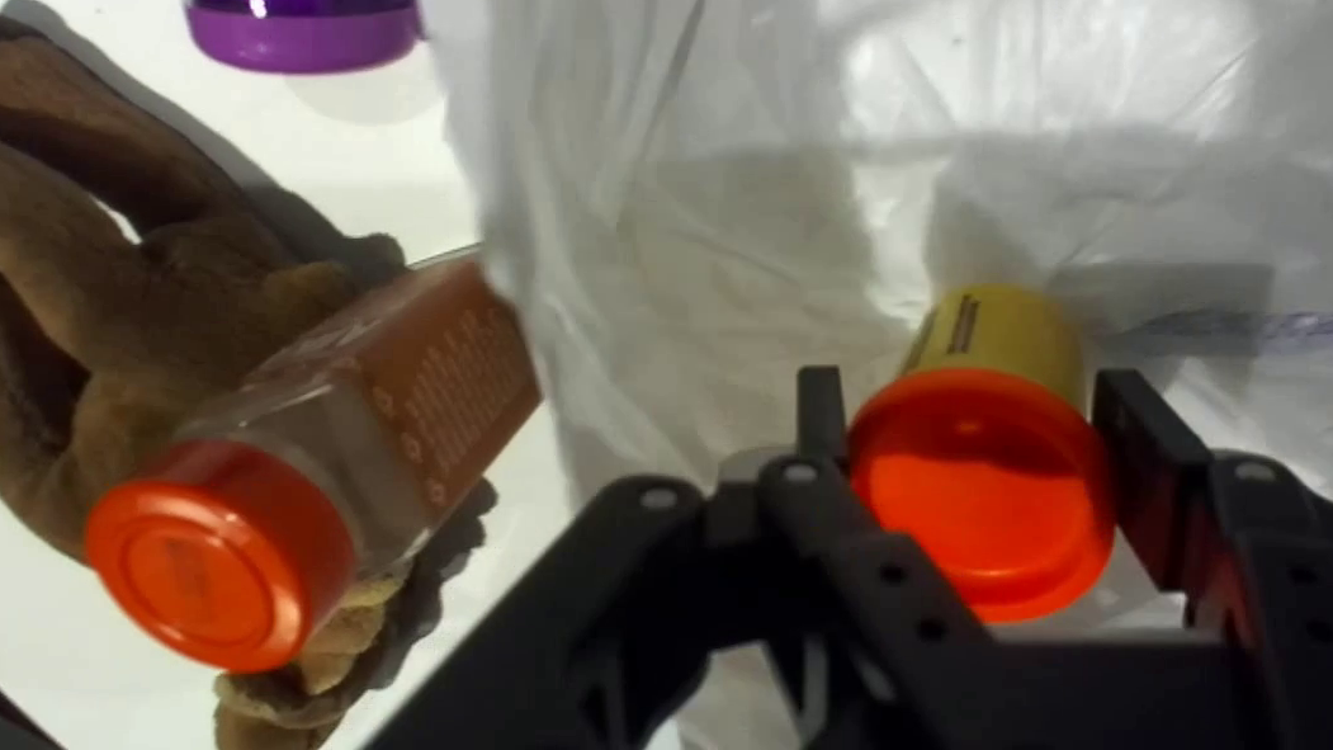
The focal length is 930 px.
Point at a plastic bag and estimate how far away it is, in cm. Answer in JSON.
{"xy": [1134, 72], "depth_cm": 19.6}
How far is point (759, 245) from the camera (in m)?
0.22
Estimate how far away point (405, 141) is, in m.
0.24
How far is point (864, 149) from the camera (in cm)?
21.0
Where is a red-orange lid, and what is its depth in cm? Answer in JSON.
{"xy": [221, 545], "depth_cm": 16.1}
